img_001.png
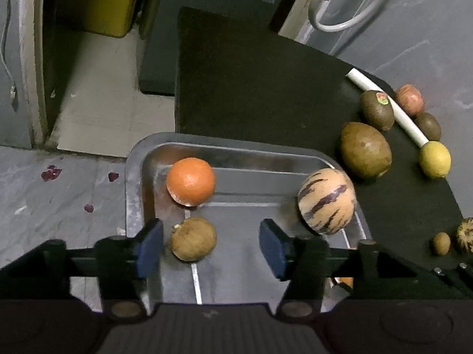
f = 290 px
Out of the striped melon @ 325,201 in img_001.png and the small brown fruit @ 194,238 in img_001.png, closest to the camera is the small brown fruit.
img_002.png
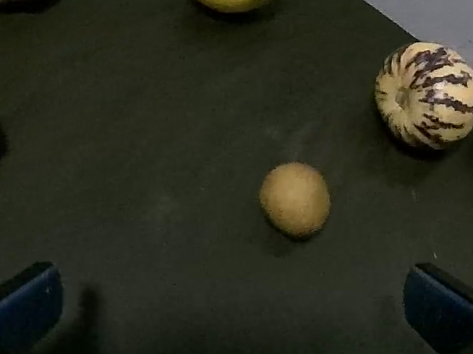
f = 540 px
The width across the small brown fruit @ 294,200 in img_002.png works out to 0.028 metres.
